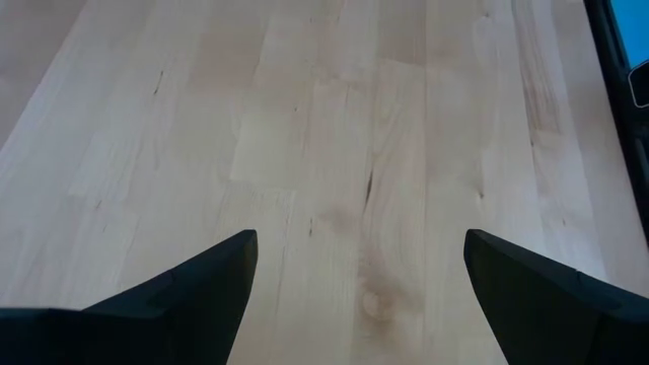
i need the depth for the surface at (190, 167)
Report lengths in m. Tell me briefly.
The distance from the camera to the surface at (190, 167) is 0.220 metres.

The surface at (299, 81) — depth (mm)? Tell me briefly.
In camera coordinates, the surface at (299, 81) has a depth of 260 millimetres.

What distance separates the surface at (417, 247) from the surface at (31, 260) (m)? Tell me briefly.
Between the surface at (417, 247) and the surface at (31, 260), the distance is 0.235 metres.

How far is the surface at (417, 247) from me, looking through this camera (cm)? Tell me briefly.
The camera is separated from the surface at (417, 247) by 22.6 centimetres.

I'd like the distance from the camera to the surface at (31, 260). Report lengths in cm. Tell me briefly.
The z-distance from the camera to the surface at (31, 260) is 18.6 centimetres.

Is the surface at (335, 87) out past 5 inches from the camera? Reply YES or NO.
YES

